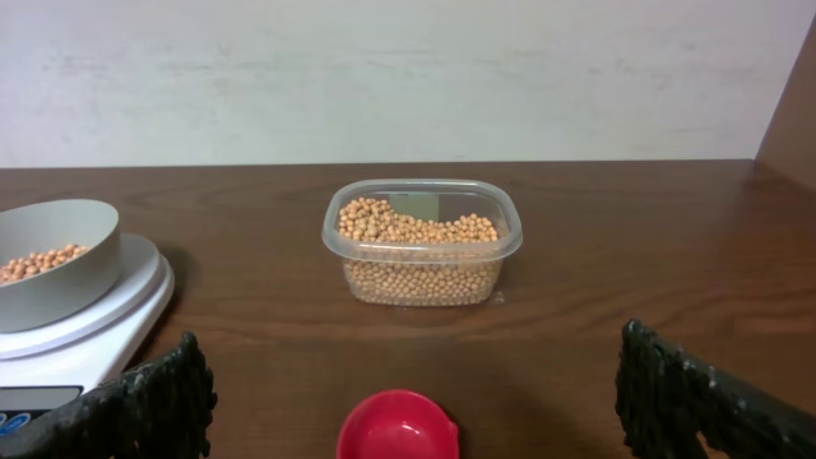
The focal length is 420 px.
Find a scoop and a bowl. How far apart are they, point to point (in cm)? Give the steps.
Scoop: at (398, 426), depth ≈ 23.4 cm
Bowl: at (46, 225), depth ≈ 33.4 cm
Difference in the image plane ≈ 31.1 cm
Depth difference = 33.4 - 23.4 = 10.0 cm
Straight-line distance = √(difference in the image plane² + depth difference²) = √(31.1² + 10.0²) = 32.7 cm
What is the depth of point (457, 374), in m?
0.293
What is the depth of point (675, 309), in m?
0.348
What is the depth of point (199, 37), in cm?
52.2
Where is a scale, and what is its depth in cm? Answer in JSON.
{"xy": [60, 357], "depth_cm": 27.9}
